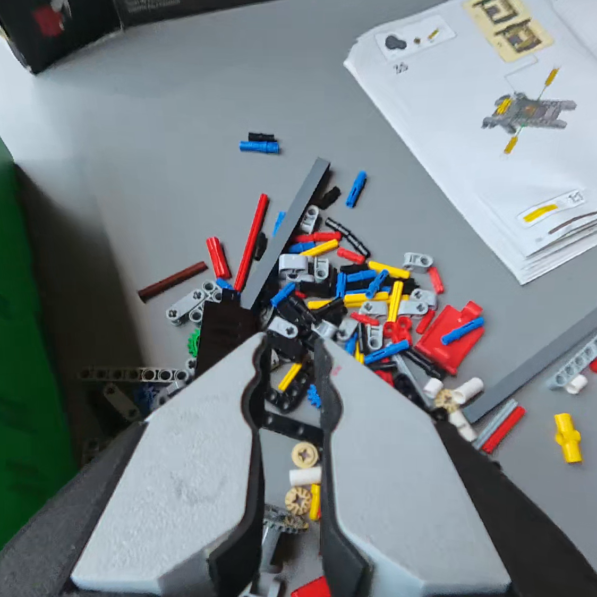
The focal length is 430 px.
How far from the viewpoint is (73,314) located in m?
0.230

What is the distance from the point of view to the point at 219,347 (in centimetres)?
20.3

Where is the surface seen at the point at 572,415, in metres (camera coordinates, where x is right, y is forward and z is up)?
(0.144, 0.217, -0.063)

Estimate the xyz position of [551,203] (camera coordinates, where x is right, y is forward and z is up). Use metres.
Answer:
(0.149, 0.268, 0.052)

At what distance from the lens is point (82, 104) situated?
0.967ft

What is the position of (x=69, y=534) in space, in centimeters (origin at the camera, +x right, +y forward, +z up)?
(-3.8, 6.4, -3.9)

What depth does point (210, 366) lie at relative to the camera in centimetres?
19.7

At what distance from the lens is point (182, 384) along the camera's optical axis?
20.3cm

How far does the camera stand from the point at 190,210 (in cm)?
26.4

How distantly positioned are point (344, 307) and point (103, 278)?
5.25 inches

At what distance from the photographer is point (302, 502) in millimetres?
187

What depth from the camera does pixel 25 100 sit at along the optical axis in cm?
29.4

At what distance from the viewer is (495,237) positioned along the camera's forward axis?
0.262 meters
